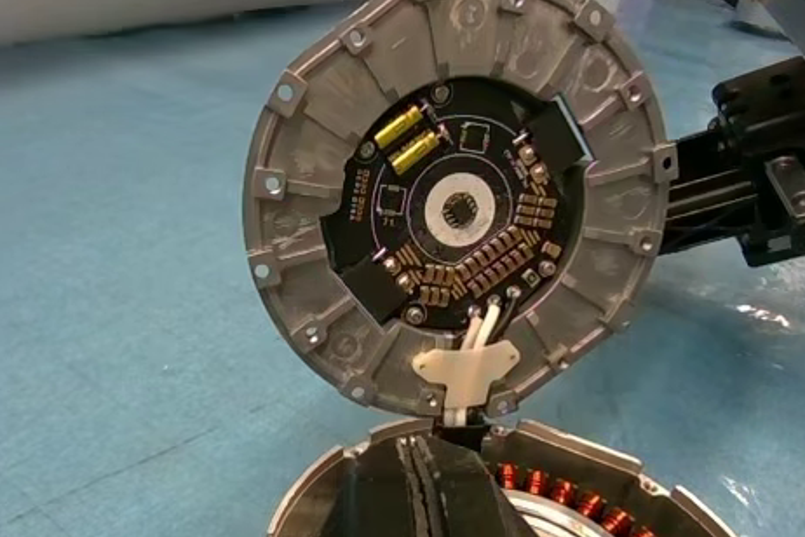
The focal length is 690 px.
The depth of the lid is 5.6 in.
The real-world width of the lid is close to 3.5 in.
